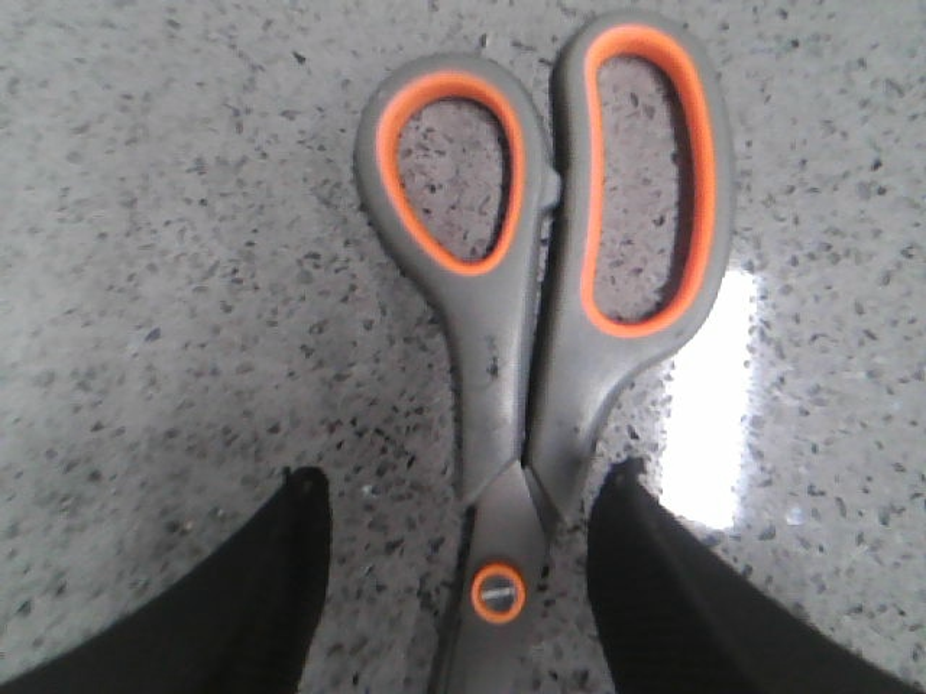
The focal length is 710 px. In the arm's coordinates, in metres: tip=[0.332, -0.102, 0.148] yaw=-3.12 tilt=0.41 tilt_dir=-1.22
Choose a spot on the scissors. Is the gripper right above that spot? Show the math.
Scissors: pixel (538, 391)
Going straight down, the gripper lands at: (477, 486)
Error right in the image ≈ 0.011 m
Error up in the image ≈ 0.020 m
Image right, in the arm's axes = (cos(yaw), sin(yaw)) = (cos(-3.12), sin(-3.12)) = (-1.000, -0.022)
Image up, in the arm's axes = (-sin(yaw), cos(yaw)) = (0.022, -1.000)
Move = error right × image right + error up × image up = 0.011 × (-1.000, -0.022) + 0.020 × (0.022, -1.000) = (-0.011, -0.020) m
New position = tip + move = (0.332, -0.102) + (-0.011, -0.020) = (0.321, -0.122) m
Distance to move = √((-0.011)² + (-0.020)²) = 0.023 m
Lined up (within 0.02 m)? 0.023 ≥ 0.02, so no
